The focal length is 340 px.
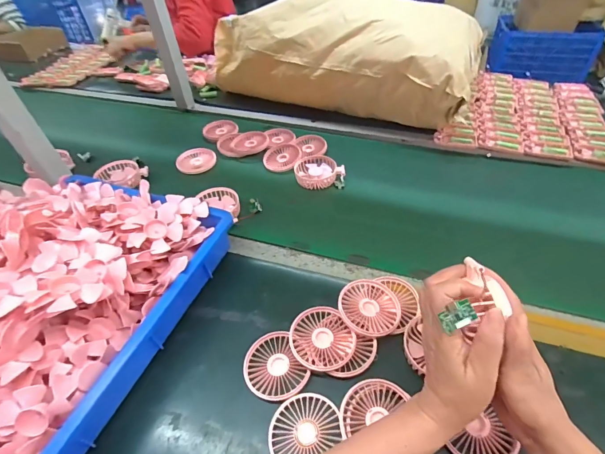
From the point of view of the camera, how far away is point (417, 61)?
73.7 cm

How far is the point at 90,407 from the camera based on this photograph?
392 millimetres

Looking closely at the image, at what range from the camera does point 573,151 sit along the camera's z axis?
709mm

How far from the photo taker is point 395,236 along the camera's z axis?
0.67 meters

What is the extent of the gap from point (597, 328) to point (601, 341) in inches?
0.78

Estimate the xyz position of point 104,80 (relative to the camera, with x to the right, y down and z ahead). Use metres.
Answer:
(-0.679, -0.507, 1.235)

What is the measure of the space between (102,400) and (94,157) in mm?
669

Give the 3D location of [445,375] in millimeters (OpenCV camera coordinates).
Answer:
(127, 132, 299)

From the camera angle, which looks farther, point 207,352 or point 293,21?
point 293,21

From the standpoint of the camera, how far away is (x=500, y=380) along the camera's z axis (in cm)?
28.9

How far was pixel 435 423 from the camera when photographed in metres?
0.30

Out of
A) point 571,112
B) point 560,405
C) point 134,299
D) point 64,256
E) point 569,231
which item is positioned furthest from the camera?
point 571,112

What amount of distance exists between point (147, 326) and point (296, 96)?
2.211ft

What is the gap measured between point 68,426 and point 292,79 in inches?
31.57

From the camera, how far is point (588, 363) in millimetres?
411

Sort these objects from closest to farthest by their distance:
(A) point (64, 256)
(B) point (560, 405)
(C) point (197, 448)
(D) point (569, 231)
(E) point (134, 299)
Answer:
(B) point (560, 405), (C) point (197, 448), (A) point (64, 256), (E) point (134, 299), (D) point (569, 231)

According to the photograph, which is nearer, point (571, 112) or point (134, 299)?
point (134, 299)

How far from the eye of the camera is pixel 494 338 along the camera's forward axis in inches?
11.15

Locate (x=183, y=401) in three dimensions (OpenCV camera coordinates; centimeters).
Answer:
(-15.1, 22.4, 45.3)

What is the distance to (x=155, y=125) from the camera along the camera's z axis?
0.97 m

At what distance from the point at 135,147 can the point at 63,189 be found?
12.81 inches

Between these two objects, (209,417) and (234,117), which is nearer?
(209,417)

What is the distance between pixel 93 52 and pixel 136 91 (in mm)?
471
